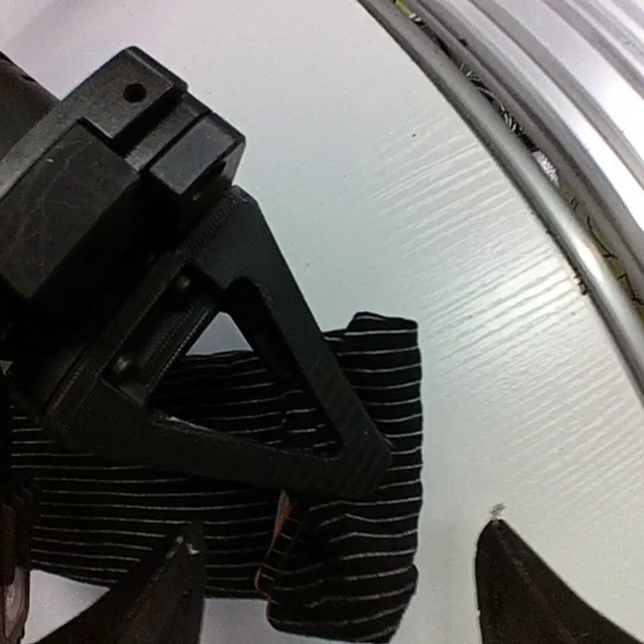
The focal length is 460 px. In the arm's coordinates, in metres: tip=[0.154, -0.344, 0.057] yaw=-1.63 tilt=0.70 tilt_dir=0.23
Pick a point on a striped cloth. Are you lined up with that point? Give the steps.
Striped cloth: pixel (329, 562)
Where the gripper would land if lowered vertically: (358, 528)
Error right in the picture ≈ -0.007 m
Error up in the picture ≈ -0.010 m
Picture right, in the arm's axes = (cos(yaw), sin(yaw)) = (cos(-1.63), sin(-1.63)) = (-0.059, -0.998)
Picture up, in the arm's axes = (-sin(yaw), cos(yaw)) = (0.998, -0.059)
Move = error right × picture right + error up × picture up = -0.007 × (-0.059, -0.998) + (-0.010) × (0.998, -0.059) = (-0.010, 0.008) m
New position = tip + move = (0.154, -0.344) + (-0.010, 0.008) = (0.144, -0.336) m
Distance to move = √((-0.010)² + 0.008²) = 0.013 m
Lined up (within 0.02 m)? 0.013 < 0.02, so yes
